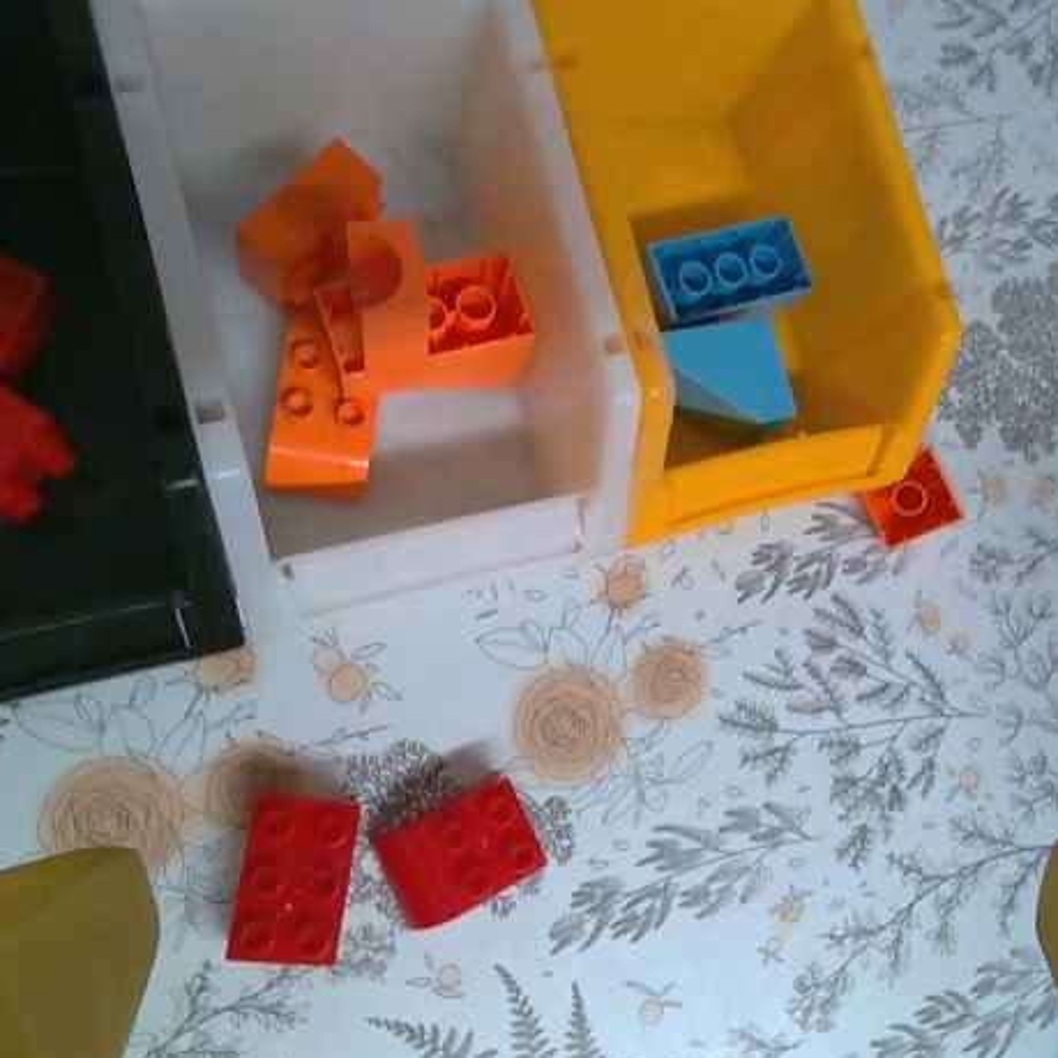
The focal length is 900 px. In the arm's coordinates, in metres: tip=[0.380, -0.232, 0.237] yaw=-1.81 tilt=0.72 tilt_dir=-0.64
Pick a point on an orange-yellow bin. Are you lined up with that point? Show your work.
Orange-yellow bin: pixel (757, 473)
Going straight down, the gripper lands at: (381, 785)
Gap right in the image ≈ 0.118 m
Gap up in the image ≈ 0.102 m
Image right, in the arm's axes = (cos(yaw), sin(yaw)) = (cos(-1.81), sin(-1.81)) = (-0.237, -0.972)
Image up, in the arm's axes = (-sin(yaw), cos(yaw)) = (0.972, -0.237)
Move = gap right × image right + gap up × image up = 0.118 × (-0.237, -0.972) + 0.102 × (0.972, -0.237) = (0.071, -0.139) m
Goal = tip + move = (0.380, -0.232) + (0.071, -0.139) = (0.451, -0.371) m
Distance to move = √(0.071² + (-0.139)²) = 0.156 m
Lined up (within 0.02 m)? 0.156 ≥ 0.02, so no
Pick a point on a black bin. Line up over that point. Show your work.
Black bin: pixel (183, 531)
Going straight down, the gripper lands at: (381, 785)
Gap right in the image ≈ -0.059 m
Gap up in the image ≈ 0.067 m
Image right, in the arm's axes = (cos(yaw), sin(yaw)) = (cos(-1.81), sin(-1.81)) = (-0.237, -0.972)
Image up, in the arm's axes = (-sin(yaw), cos(yaw)) = (0.972, -0.237)
Move = gap right × image right + gap up × image up = -0.059 × (-0.237, -0.972) + 0.067 × (0.972, -0.237) = (0.079, 0.041) m
Goal = tip + move = (0.380, -0.232) + (0.079, 0.041) = (0.459, -0.191) m
Distance to move = √(0.079² + 0.041²) = 0.089 m
Lined up before the move (within 0.02 m)? 0.089 ≥ 0.02, so no
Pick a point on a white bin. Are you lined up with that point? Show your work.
White bin: pixel (413, 542)
Going straight down, the gripper lands at: (381, 785)
Gap right in the image ≈ 0.002 m
Gap up in the image ≈ 0.072 m
Image right, in the arm's axes = (cos(yaw), sin(yaw)) = (cos(-1.81), sin(-1.81)) = (-0.237, -0.972)
Image up, in the arm's axes = (-sin(yaw), cos(yaw)) = (0.972, -0.237)
Move = gap right × image right + gap up × image up = 0.002 × (-0.237, -0.972) + 0.072 × (0.972, -0.237) = (0.070, -0.019) m
Goal = tip + move = (0.380, -0.232) + (0.070, -0.019) = (0.450, -0.251) m
Distance to move = √(0.070² + (-0.019)²) = 0.073 m
Lined up (within 0.02 m)? 0.073 ≥ 0.02, so no
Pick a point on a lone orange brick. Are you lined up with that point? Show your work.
Lone orange brick: pixel (911, 494)
Going straight down, the gripper lands at: (381, 785)
Gap right in the image ≈ 0.201 m
Gap up in the image ≈ 0.107 m
Image right, in the arm's axes = (cos(yaw), sin(yaw)) = (cos(-1.81), sin(-1.81)) = (-0.237, -0.972)
Image up, in the arm's axes = (-sin(yaw), cos(yaw)) = (0.972, -0.237)
Move = gap right × image right + gap up × image up = 0.201 × (-0.237, -0.972) + 0.107 × (0.972, -0.237) = (0.056, -0.221) m
Goal = tip + move = (0.380, -0.232) + (0.056, -0.221) = (0.436, -0.453) m
Distance to move = √(0.056² + (-0.221)²) = 0.228 m
Lined up (within 0.02 m)? 0.228 ≥ 0.02, so no
